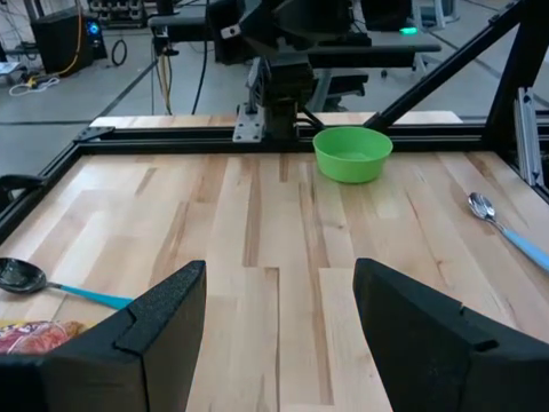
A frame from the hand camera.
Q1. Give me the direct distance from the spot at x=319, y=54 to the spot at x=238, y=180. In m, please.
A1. Straight line: 0.617m.

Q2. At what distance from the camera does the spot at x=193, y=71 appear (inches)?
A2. About 146.7in.

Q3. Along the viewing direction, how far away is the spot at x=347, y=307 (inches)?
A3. The camera is 14.9in from the spot at x=347, y=307.

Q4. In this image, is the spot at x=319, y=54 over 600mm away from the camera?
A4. yes

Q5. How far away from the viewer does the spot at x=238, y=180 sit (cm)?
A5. Depth: 58.3cm.

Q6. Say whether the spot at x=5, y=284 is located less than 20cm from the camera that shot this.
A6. no

